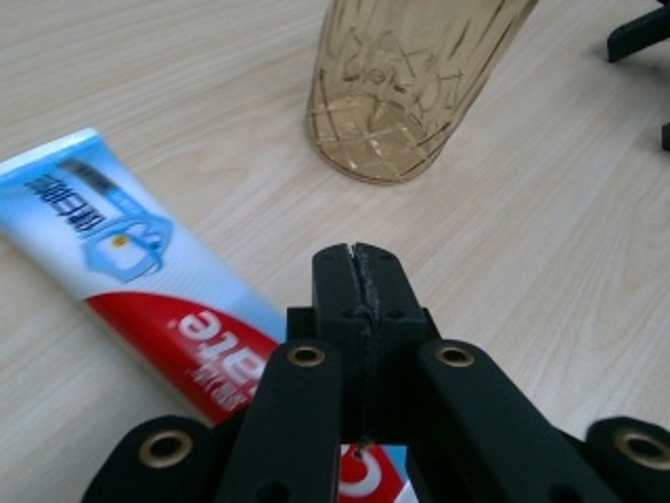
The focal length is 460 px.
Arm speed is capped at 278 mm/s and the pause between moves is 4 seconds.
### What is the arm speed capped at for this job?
278 mm/s

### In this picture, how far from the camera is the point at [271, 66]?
257 mm

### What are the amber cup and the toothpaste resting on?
They are both on a surface with a light wood grain.

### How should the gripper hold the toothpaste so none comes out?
Gently, without squeezing it hard.

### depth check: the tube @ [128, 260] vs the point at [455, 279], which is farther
the point at [455, 279]

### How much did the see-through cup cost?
Can't tell from the photo.

